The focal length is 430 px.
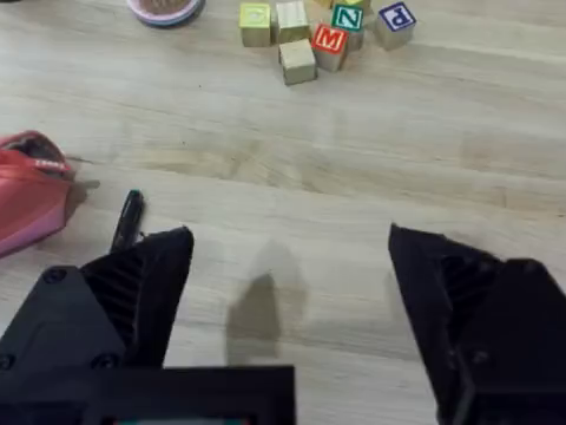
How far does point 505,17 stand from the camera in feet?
1.524

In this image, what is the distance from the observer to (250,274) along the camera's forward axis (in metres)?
0.383

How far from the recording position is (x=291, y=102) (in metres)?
0.433

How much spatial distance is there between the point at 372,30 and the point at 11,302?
43.7 cm

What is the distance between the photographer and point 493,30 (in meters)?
0.460

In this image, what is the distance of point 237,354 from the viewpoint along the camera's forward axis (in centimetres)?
36.4

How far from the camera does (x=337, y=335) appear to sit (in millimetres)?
368

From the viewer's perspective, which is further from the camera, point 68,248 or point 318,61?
point 318,61

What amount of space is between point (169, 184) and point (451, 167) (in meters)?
0.269

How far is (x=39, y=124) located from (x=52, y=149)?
0.082 meters

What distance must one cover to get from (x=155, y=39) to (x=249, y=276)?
0.272m

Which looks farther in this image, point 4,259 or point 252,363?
point 4,259

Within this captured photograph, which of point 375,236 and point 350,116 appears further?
point 350,116

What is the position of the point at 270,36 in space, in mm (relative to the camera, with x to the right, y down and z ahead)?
(-13, -184, 448)

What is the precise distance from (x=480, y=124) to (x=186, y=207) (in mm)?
299

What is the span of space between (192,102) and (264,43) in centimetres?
9.8

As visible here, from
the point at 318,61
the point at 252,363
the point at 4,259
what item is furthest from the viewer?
the point at 318,61

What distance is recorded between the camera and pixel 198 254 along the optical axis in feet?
1.273

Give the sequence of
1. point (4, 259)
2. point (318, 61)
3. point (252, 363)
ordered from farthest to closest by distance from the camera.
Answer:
1. point (318, 61)
2. point (4, 259)
3. point (252, 363)

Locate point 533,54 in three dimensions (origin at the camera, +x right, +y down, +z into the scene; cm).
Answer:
(26.5, -16.7, 45.1)

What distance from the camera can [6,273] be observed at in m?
0.384

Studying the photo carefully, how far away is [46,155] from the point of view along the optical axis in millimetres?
357

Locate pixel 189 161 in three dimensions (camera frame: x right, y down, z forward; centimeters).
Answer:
(-9.0, -4.9, 41.4)
